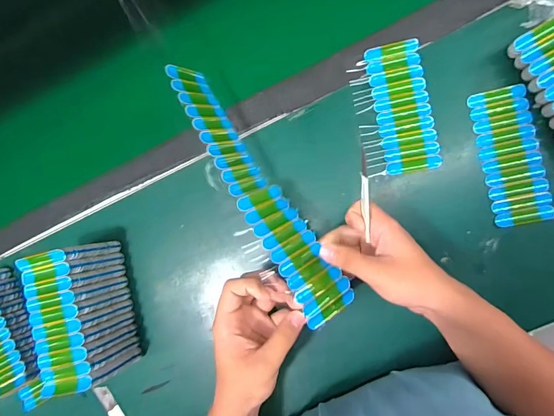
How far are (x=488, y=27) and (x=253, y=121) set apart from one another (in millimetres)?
295

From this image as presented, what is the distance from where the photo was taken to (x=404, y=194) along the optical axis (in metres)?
0.430

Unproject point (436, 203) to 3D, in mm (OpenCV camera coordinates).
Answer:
(186, -6, 428)

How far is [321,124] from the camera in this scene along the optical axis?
0.453m

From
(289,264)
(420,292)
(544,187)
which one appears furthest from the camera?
(544,187)

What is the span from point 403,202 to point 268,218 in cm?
16.3

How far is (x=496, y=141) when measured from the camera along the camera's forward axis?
1.387ft

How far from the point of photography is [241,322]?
358mm

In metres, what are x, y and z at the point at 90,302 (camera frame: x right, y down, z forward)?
(-0.211, 0.107, 0.414)

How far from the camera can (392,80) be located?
1.434 feet

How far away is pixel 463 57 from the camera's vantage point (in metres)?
0.427

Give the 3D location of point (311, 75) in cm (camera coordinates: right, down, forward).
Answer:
(4.2, -16.3, 45.3)

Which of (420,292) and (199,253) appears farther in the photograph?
(199,253)

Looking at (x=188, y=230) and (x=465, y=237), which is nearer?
(x=465, y=237)

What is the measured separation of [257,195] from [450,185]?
0.740 feet

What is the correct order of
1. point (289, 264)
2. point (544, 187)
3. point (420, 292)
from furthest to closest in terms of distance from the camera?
1. point (544, 187)
2. point (289, 264)
3. point (420, 292)

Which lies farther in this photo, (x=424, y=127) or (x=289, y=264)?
(x=424, y=127)

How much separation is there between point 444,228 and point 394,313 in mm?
116

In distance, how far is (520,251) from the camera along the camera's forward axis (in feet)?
1.358

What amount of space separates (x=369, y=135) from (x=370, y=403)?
11.50 inches

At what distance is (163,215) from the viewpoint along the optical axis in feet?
1.577

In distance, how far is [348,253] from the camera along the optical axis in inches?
13.77

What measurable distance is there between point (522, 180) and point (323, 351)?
0.994ft
